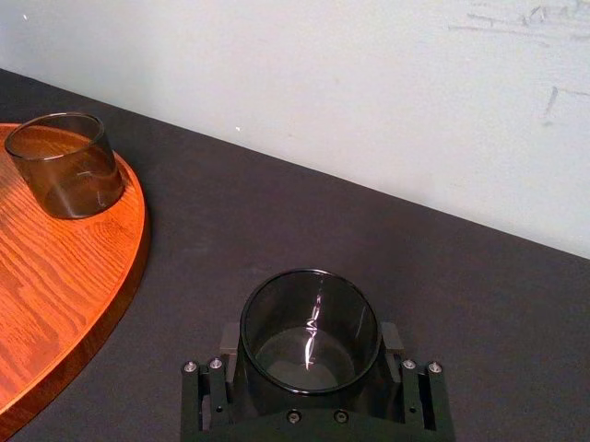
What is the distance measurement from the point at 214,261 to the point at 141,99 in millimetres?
267

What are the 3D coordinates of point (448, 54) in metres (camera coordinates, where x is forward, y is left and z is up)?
(0.262, -0.110, 0.125)

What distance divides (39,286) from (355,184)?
0.27 meters

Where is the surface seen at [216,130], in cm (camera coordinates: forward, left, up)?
(40.7, 9.1, 10.9)

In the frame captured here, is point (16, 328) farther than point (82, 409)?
Yes

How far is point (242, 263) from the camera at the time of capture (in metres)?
0.27

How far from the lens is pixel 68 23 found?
410 millimetres

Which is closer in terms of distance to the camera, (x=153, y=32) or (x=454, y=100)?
(x=454, y=100)

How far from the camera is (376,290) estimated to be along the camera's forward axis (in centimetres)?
26.2

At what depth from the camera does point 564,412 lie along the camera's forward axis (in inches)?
8.12

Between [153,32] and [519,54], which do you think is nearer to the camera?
[519,54]

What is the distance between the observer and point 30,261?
0.26 metres

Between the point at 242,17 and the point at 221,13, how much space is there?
22 millimetres

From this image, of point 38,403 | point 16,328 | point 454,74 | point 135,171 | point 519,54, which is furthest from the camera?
point 135,171

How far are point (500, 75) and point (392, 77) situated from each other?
7.7 cm

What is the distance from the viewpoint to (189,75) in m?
0.38

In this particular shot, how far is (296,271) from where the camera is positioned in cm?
19.0

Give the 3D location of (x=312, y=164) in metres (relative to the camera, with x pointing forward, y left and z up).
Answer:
(0.376, -0.016, 0.064)

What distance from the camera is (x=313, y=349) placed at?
0.671 feet

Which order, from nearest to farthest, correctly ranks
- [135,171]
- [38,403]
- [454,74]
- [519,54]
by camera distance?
[38,403] → [519,54] → [454,74] → [135,171]

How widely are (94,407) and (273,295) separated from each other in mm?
116

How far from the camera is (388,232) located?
30.8 cm
